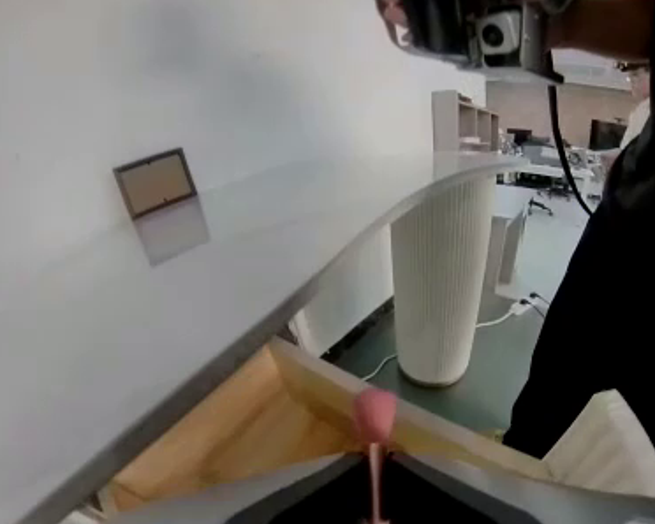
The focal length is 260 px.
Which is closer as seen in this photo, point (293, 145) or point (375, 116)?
point (293, 145)

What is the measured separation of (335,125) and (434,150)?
0.66 meters

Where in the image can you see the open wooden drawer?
[224, 440]

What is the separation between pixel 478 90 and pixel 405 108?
103.2 cm

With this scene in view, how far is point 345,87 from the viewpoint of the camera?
0.88 m

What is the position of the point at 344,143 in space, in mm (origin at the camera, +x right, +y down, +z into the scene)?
(48, -406, 905)

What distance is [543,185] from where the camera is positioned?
3662 mm

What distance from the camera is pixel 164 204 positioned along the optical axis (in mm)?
582

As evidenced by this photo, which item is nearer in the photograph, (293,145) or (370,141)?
(293,145)

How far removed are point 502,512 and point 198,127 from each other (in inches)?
30.59

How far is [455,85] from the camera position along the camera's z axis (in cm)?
134.8

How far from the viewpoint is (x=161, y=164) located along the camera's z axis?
568 millimetres

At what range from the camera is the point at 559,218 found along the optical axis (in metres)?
2.47

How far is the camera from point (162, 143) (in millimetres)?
570

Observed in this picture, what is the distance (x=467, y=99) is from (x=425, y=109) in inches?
12.61

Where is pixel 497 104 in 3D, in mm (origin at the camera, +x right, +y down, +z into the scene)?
(3554, -3748, 5029)

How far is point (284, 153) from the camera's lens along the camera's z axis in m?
0.78
